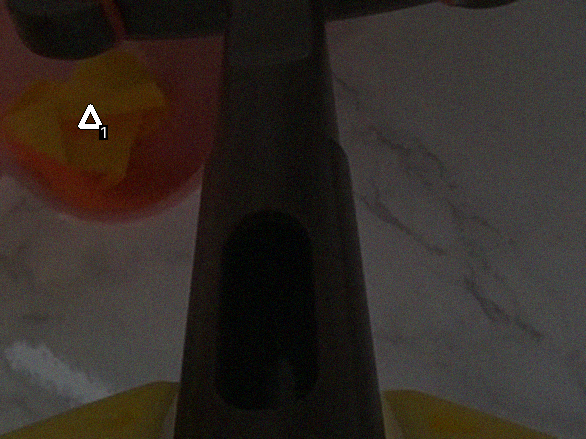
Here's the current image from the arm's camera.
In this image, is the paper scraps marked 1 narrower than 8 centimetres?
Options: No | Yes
Yes
